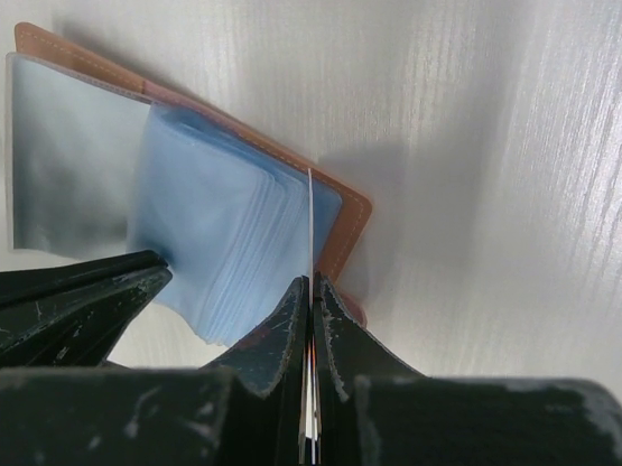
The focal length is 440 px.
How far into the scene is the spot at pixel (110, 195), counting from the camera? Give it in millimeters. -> 190
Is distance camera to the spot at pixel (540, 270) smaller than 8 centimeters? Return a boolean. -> false
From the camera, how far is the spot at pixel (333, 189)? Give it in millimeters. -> 156
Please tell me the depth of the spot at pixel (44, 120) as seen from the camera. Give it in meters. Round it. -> 0.17
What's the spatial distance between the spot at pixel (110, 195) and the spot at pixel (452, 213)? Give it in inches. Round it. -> 6
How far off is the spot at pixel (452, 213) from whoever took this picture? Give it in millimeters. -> 143
